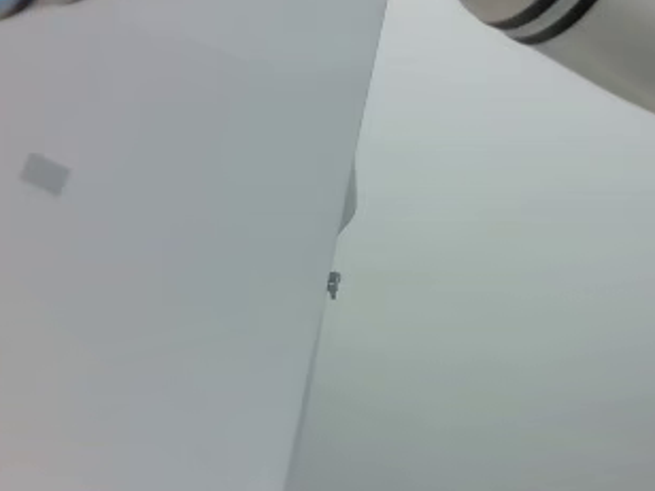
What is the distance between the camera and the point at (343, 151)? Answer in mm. Approx. 862 mm
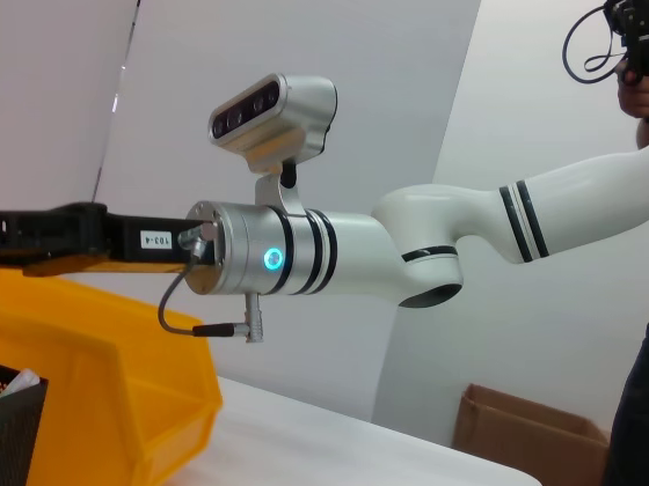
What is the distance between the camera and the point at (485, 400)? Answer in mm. Approx. 2604 mm
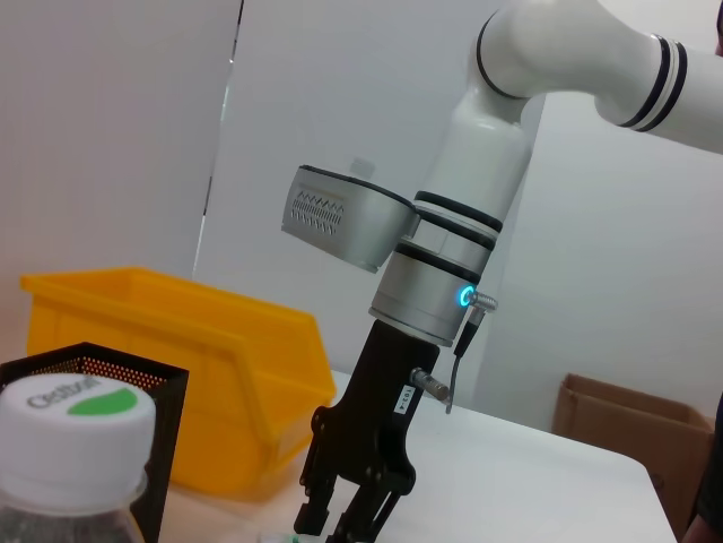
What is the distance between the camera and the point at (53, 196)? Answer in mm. Approx. 645 mm
